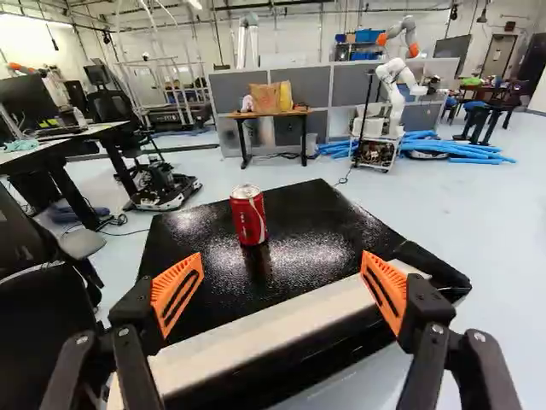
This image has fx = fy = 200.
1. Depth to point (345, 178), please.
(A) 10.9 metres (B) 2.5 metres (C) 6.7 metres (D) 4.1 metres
B
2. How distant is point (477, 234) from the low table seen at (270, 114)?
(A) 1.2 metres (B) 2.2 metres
B
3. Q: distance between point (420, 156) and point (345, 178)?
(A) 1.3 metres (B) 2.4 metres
A
